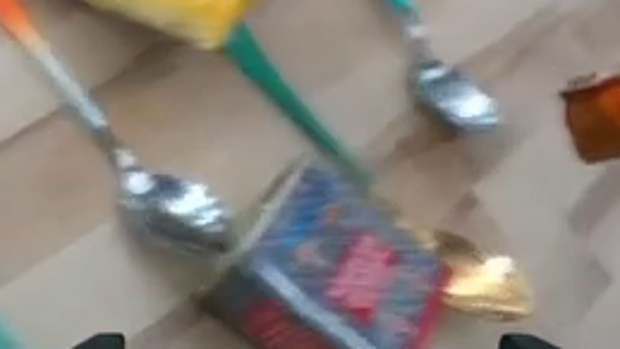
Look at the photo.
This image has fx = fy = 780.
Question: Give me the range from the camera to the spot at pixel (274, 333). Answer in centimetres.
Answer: 29.6cm

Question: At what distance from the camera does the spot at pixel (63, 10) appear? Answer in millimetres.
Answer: 342mm

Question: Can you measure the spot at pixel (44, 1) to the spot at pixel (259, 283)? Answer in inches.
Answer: 6.5in

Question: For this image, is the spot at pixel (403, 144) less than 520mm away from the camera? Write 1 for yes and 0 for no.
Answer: 1

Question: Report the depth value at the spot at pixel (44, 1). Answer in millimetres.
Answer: 340mm

